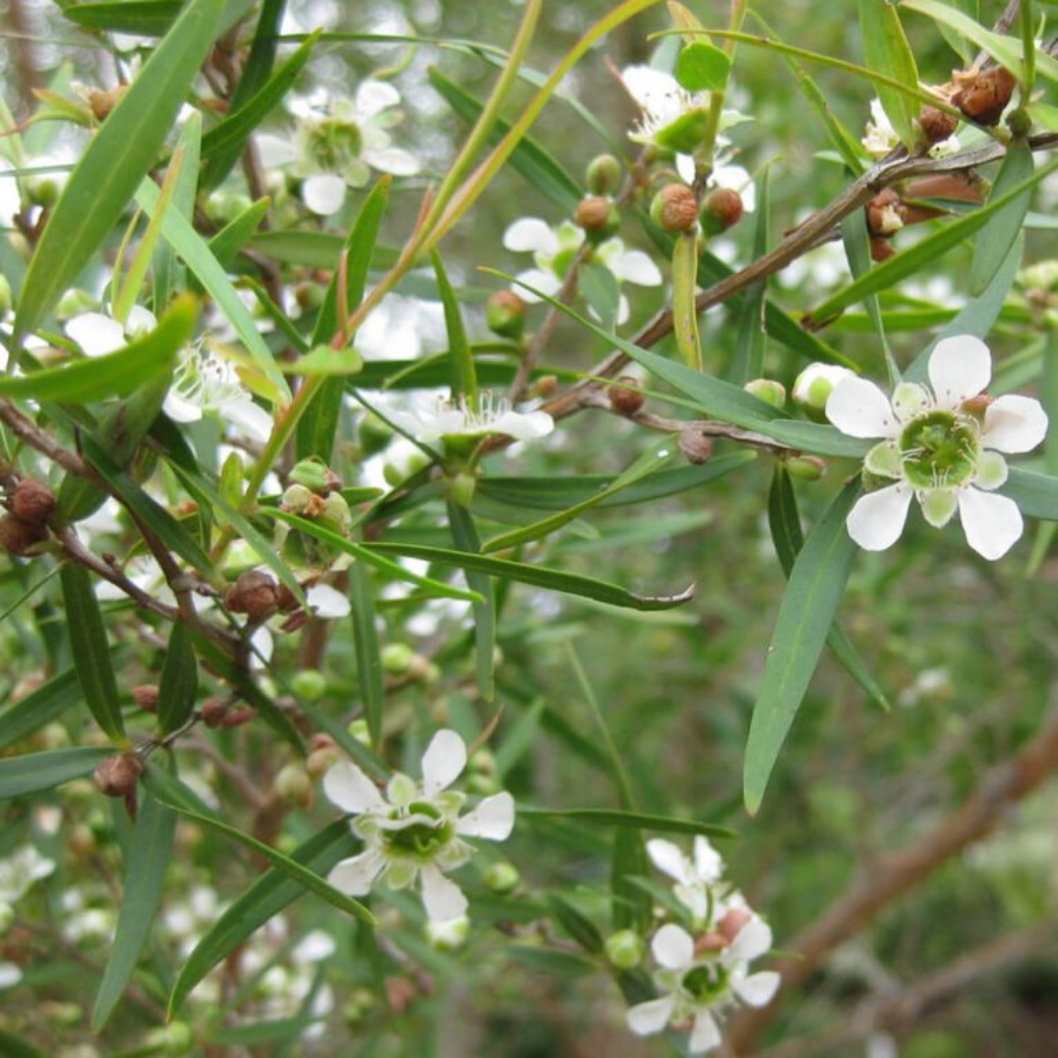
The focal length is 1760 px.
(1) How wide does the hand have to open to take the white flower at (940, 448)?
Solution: 0.6 in
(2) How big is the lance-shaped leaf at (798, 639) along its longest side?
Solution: 1.0 in
